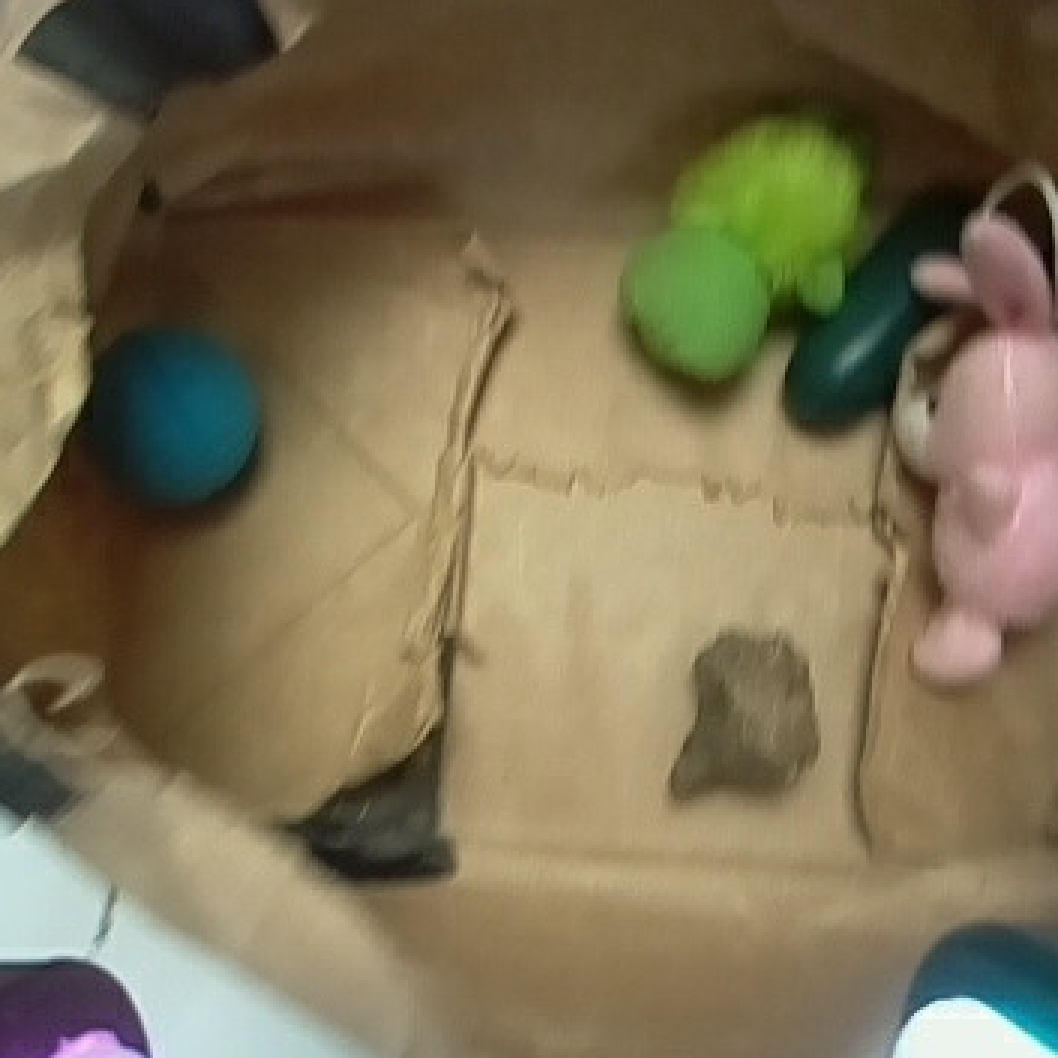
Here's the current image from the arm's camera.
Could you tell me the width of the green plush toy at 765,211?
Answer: 3.9 cm.
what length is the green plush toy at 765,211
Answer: 6.2 cm.
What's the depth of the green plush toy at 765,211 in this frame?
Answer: 21.7 cm.
